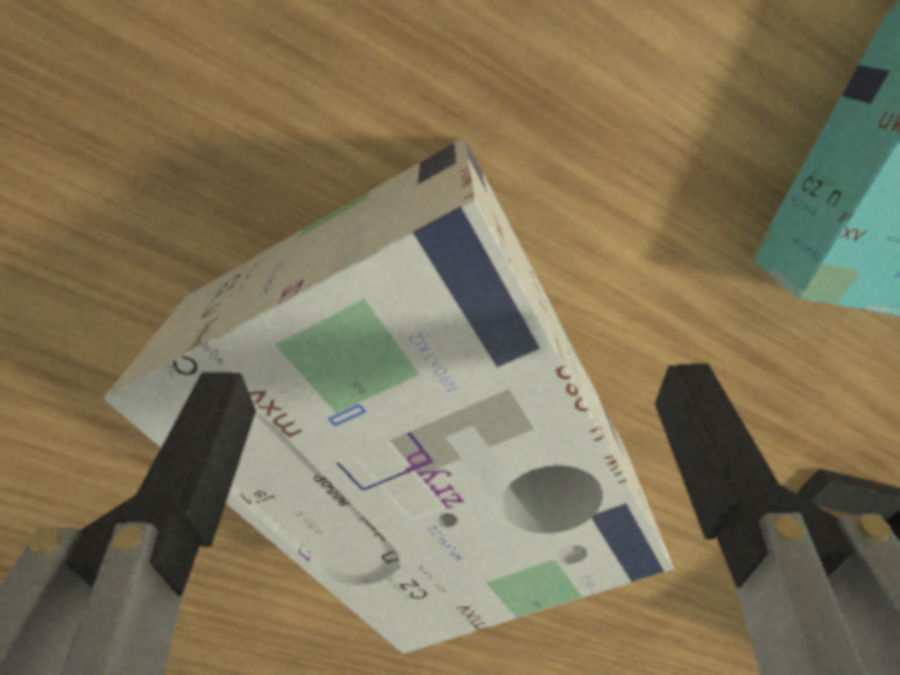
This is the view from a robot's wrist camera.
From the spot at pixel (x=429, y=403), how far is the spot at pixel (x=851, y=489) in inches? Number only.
9.7
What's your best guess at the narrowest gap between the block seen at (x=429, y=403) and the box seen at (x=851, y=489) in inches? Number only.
4.0
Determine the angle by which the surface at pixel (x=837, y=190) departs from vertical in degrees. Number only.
0
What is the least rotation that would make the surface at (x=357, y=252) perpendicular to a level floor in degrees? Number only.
1
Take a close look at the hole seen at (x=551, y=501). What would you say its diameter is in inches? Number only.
1.5
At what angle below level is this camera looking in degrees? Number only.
57
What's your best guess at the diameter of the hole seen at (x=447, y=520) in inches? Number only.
0.3
